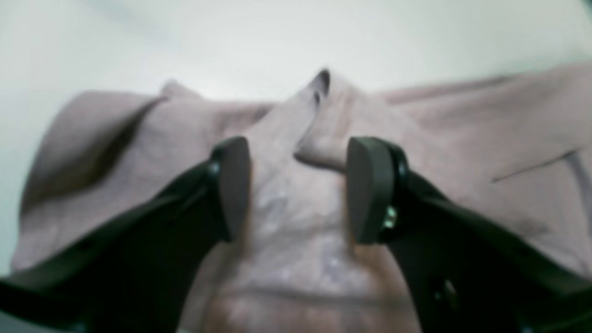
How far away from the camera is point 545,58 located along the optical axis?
261mm

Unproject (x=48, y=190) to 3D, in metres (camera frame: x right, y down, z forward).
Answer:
(-0.123, 0.011, 0.120)

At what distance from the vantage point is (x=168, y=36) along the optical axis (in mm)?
176

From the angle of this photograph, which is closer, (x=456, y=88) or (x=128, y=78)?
(x=128, y=78)

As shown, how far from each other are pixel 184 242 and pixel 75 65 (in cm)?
15.9

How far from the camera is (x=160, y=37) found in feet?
0.571

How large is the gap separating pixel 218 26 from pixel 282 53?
0.168 ft

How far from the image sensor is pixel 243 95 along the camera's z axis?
176mm

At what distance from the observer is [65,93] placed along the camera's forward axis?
0.151 metres

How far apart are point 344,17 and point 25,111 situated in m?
0.231

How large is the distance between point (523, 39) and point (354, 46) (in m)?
0.199

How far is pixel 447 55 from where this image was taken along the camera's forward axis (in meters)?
0.231

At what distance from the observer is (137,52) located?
168mm

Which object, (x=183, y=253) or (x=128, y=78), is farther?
(x=128, y=78)

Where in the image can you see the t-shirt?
[462, 139]

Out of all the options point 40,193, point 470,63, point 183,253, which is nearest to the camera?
point 183,253

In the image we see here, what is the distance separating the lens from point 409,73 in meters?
0.215

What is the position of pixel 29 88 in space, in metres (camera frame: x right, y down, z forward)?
(-0.162, -0.049, 0.147)
